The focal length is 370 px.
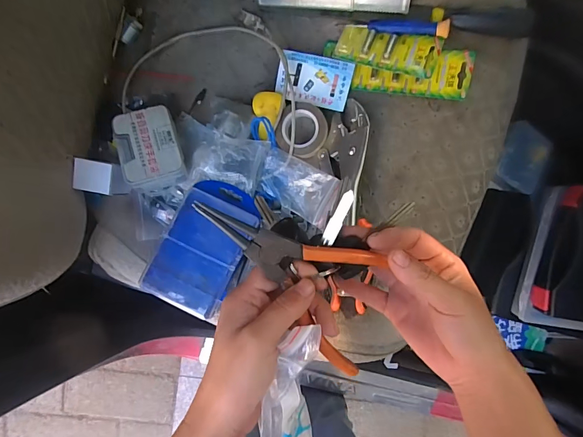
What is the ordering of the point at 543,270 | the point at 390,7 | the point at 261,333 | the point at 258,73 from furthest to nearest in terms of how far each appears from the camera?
1. the point at 543,270
2. the point at 258,73
3. the point at 390,7
4. the point at 261,333

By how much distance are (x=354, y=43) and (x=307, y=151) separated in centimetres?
13.0

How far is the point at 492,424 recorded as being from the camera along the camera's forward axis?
242mm

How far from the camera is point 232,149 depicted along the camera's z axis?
1.478ft

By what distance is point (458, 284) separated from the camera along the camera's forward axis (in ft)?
0.850

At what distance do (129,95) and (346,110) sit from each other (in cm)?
27.3

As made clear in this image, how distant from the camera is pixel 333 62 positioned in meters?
0.444

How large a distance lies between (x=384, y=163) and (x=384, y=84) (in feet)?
0.295

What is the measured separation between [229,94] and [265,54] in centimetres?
6.5

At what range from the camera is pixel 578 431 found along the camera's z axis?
0.653m

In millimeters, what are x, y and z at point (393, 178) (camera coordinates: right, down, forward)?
(120, -46, 440)

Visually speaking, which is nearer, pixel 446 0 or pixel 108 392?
pixel 446 0

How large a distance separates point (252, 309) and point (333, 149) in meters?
0.260

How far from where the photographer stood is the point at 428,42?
41.7cm

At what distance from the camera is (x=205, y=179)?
1.506ft

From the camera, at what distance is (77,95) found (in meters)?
0.420

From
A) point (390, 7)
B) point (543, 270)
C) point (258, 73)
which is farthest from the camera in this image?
point (543, 270)

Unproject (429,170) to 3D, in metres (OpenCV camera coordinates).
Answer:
(0.162, -0.055, 0.435)

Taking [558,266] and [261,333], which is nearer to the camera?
[261,333]

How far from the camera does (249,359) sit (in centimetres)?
21.5

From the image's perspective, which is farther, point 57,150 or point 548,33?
point 548,33

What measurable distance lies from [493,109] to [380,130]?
0.130 metres

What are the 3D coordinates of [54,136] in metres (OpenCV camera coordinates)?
(-0.246, -0.084, 0.400)
